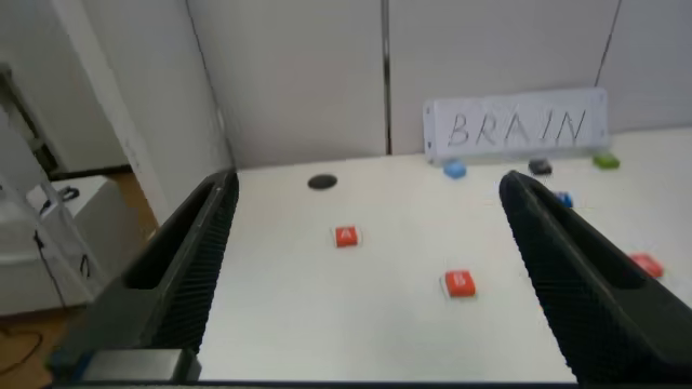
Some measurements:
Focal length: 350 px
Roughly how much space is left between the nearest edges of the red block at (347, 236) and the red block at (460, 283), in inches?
5.4

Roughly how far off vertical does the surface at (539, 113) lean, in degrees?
31

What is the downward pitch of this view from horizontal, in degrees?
34

